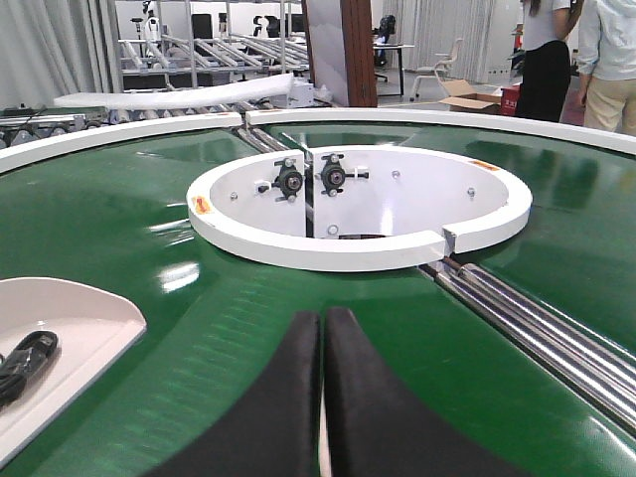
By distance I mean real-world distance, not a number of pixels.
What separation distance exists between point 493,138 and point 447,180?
1.386ft

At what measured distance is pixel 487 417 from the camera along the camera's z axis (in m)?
0.45

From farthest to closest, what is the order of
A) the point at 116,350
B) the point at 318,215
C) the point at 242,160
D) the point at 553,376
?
the point at 318,215, the point at 242,160, the point at 116,350, the point at 553,376

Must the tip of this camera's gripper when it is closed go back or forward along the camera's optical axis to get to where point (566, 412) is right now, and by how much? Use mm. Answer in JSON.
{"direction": "forward", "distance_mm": 331}

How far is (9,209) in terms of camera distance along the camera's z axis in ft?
3.02

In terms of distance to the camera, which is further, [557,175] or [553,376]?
[557,175]

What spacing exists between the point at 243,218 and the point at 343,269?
41.3 centimetres

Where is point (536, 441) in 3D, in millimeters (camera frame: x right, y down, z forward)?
(186, 187, 422)

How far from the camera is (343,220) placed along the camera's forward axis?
4.021 feet

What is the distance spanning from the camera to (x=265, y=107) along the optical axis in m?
2.00

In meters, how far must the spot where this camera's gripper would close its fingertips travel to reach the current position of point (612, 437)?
0.43

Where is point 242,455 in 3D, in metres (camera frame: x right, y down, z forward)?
(-0.010, 0.032, 0.067)

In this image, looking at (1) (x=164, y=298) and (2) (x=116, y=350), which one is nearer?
(2) (x=116, y=350)

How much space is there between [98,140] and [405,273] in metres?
0.99

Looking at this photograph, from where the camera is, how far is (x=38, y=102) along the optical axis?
216.6 centimetres

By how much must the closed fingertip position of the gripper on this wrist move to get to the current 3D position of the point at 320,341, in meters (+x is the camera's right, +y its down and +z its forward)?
(0.000, -0.003, -0.009)

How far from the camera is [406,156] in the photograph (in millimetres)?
1159

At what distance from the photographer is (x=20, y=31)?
7.088 feet

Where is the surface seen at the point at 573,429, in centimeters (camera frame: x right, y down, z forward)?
(22.3, 18.2, 43.3)

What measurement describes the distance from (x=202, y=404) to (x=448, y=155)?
836 mm

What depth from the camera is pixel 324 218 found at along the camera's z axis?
3.980 feet

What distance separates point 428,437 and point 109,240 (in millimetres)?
800

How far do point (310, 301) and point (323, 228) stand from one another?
60.9cm

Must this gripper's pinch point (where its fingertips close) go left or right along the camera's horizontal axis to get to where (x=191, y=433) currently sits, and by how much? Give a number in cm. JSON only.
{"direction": "left", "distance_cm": 11.1}

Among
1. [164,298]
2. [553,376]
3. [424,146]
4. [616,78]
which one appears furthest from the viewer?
[616,78]

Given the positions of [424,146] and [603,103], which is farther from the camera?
[603,103]

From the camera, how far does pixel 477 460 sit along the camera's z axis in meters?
0.07
